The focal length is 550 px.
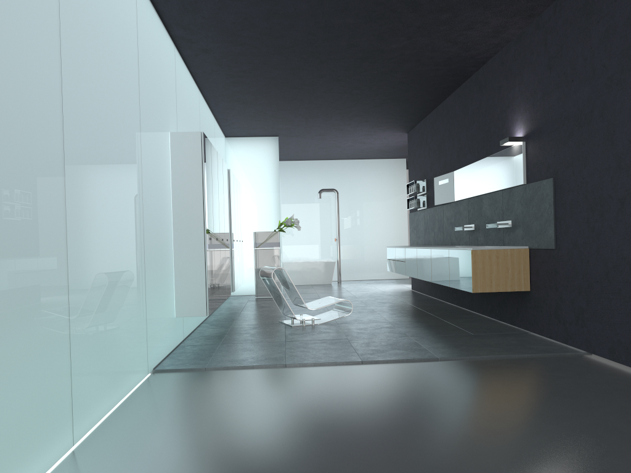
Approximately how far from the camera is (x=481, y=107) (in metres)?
8.31

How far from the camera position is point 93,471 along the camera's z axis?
2993mm

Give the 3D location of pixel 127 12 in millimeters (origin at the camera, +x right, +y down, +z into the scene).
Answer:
(-1665, -2099, 4848)

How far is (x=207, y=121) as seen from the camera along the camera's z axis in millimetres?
9908

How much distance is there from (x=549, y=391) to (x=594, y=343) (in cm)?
149

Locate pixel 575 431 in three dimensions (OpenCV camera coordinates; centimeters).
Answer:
(162, 114, 340)

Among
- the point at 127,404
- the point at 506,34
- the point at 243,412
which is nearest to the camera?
the point at 243,412

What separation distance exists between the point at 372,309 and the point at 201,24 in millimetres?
5469

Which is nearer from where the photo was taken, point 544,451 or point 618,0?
point 544,451

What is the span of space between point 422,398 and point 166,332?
3065mm

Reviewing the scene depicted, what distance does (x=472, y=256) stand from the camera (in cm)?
677

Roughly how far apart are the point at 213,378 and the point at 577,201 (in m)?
4.08

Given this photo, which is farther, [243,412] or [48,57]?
[243,412]

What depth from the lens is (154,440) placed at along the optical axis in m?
3.44

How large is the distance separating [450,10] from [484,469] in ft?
16.8

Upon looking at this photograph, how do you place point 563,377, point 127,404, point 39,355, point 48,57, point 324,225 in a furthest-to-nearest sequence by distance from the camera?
point 324,225
point 563,377
point 127,404
point 48,57
point 39,355

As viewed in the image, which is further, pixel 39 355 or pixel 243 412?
pixel 243 412

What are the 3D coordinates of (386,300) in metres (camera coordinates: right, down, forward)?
(1.42, 1.06, 10.98)

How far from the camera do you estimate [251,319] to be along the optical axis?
882cm

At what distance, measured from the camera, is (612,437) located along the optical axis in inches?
129

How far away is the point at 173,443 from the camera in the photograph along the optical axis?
3381mm

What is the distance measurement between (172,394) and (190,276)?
87.7 inches

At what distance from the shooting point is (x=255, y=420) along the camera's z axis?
12.4 feet
